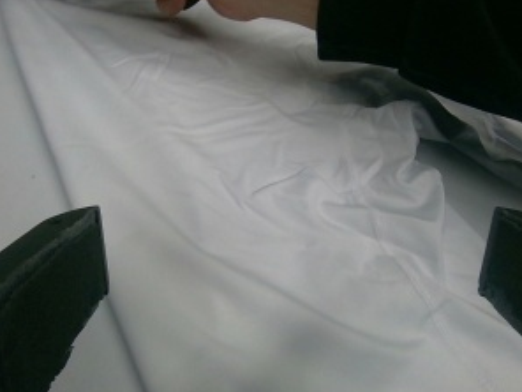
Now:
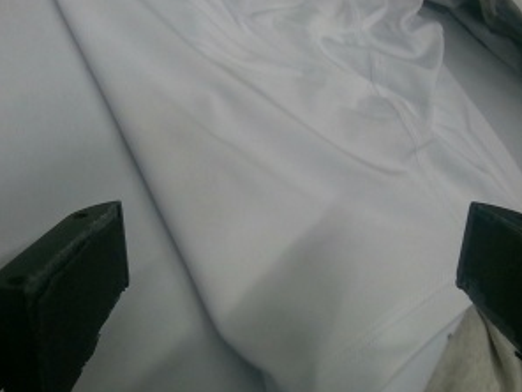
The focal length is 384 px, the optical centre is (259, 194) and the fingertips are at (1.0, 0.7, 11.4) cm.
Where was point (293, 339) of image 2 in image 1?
out of view
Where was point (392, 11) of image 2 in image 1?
[387, 163]
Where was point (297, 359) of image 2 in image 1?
out of view
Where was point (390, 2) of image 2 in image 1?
[385, 153]
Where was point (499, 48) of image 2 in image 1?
[506, 174]
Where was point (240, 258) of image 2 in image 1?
out of view
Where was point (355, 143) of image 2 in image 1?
[366, 318]
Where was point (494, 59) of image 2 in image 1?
[503, 185]
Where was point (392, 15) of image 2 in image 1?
[388, 167]
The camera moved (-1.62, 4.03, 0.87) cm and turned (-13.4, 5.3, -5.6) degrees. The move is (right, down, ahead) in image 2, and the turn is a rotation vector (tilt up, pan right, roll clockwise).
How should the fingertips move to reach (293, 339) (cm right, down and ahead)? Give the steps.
Match in image 1: out of view, so can't triangulate
Depth by eye ~ 12.2 cm
Right of the camera = (x - centre x) * depth / focal length = (293 - 259) * 12.2 / 384 = 1.1 cm
Down from the camera = (y - centre y) * depth / focal length = (339 - 194) * 12.2 / 384 = 4.6 cm
Offset = (right, down, depth) - fingertips = (1.1, 4.6, 12.2) - (1.0, 0.7, 11.4) = (0.1, 3.9, 0.8) cm
Is that point where the fingertips would close? no
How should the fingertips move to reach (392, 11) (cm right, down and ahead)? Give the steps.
Match in image 1: (387, 163)
Lens distortion: small
With the camera's turn undone = (387, 163) rotated by (13.4, -5.3, 5.6) degrees = (360, 83)
Disparity in y = 83 - 11 = 72 px
Pixels from centre = 83 - 194 = -111 px
Depth = (focal length * move down - pixels from centre * move ahead) / disparity = (384 * 4.03 - (-111) * 0.87) / 72 = (1547.52 - (-96.57)) / 72 = 1644.09 / 72 = 22.8 cm
Right of the camera = (x - centre x) * depth / focal length = (392 - 259) * 22.8 / 384 = 7.9 cm
Down from the camera = (y - centre y) * depth / focal length = (11 - 194) * 22.8 / 384 = -10.9 cm
Offset = (right, down, depth) - fingertips = (7.9, -10.9, 22.8) - (1.0, 0.7, 11.4) = (6.9, -11.6, 11.4) cm
Is that point where the fingertips would close? no
